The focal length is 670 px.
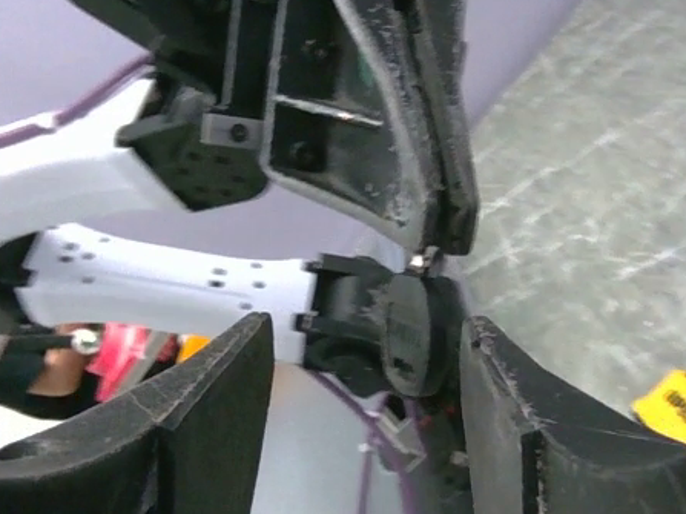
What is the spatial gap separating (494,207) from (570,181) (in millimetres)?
90

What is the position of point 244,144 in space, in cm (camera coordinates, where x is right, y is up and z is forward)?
(-3.0, 3.5, 20.8)

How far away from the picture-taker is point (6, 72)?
2.175 feet

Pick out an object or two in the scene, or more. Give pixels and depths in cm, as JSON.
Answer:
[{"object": "small pale glint", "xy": [422, 253], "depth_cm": 14.9}]

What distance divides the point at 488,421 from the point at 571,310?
40.2 centimetres

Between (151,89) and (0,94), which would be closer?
(151,89)

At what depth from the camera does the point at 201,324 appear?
478 mm

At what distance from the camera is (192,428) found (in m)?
0.090

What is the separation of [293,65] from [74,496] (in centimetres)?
15.4

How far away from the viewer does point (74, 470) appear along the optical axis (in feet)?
0.206

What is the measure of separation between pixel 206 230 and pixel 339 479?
32.6cm

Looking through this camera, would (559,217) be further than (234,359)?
Yes

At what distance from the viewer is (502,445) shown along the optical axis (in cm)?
8.8

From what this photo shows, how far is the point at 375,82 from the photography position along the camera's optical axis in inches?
6.71

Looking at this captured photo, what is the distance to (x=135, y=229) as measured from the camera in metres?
0.771

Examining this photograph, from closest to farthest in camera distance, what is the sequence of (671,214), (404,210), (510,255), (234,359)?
(234,359) < (404,210) < (671,214) < (510,255)

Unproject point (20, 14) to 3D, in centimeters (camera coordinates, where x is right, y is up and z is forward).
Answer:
(-29.7, 22.4, 63.2)

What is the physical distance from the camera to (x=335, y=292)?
481mm
